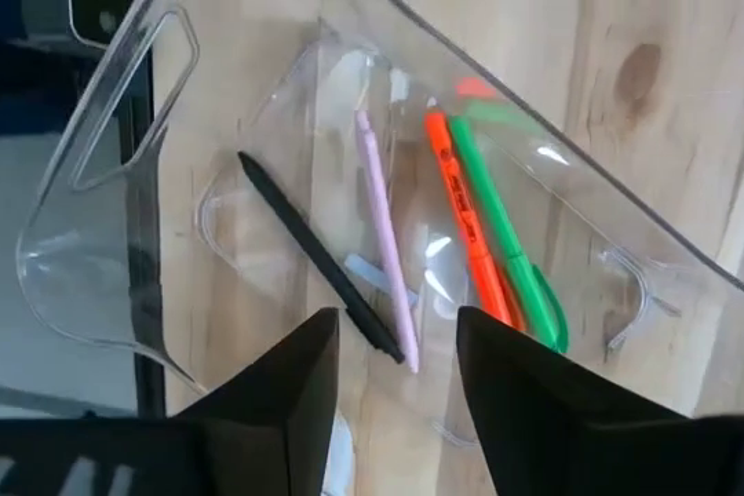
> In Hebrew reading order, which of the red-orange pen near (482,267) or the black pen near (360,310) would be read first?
the red-orange pen
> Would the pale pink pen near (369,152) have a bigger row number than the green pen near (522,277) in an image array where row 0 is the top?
no
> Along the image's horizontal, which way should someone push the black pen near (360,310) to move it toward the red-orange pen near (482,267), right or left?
right
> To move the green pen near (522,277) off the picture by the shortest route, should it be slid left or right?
right
